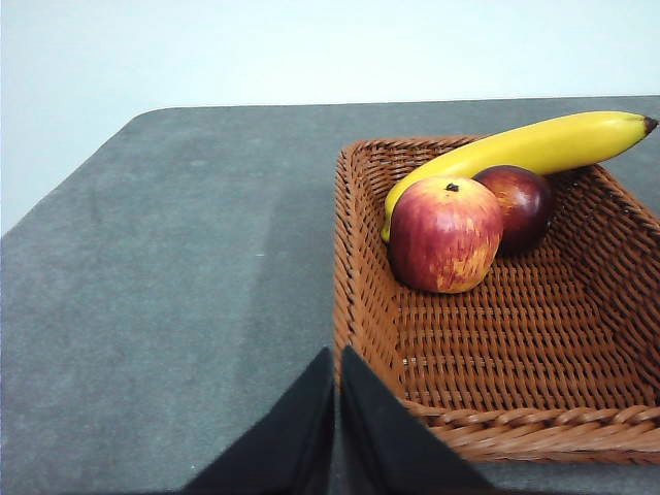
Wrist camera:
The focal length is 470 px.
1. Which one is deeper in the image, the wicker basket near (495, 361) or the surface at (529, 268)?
surface at (529, 268)
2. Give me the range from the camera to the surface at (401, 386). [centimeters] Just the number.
25.2
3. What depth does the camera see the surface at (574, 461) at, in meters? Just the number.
0.219
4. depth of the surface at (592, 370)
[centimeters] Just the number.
25.9
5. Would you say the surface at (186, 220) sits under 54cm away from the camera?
yep
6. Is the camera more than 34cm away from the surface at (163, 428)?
nope
